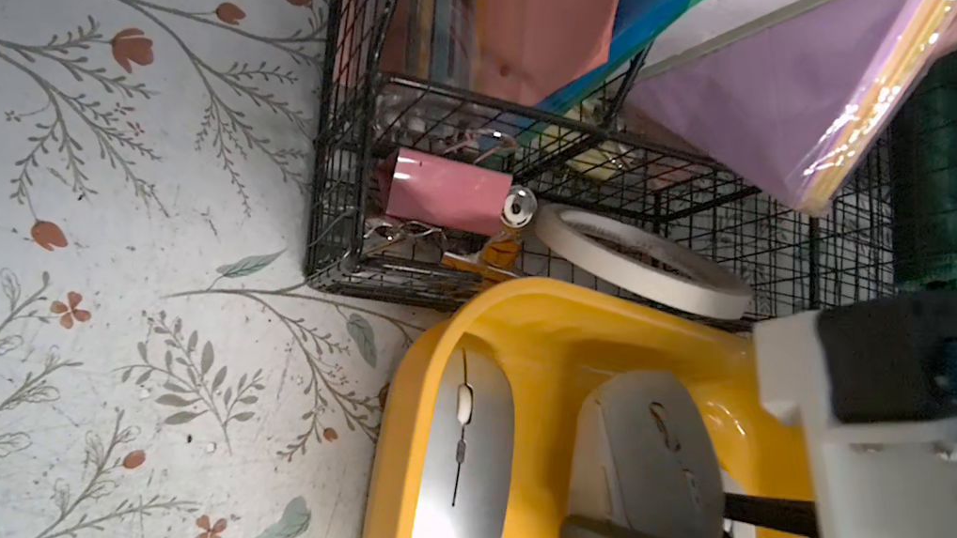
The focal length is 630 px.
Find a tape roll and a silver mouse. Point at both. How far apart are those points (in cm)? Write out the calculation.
Tape roll: pixel (667, 280), depth ≈ 22.9 cm
Silver mouse: pixel (461, 511), depth ≈ 25.0 cm
Gap across the image ≈ 11.2 cm
Depth gap = 25.0 − 22.9 = 2.1 cm
Total distance = √(gap across the image² + depth gap²) = √(11.2² + 2.1²) = 11.4 cm
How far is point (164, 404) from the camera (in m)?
0.242
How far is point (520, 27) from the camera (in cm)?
25.2
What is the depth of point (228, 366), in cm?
25.2
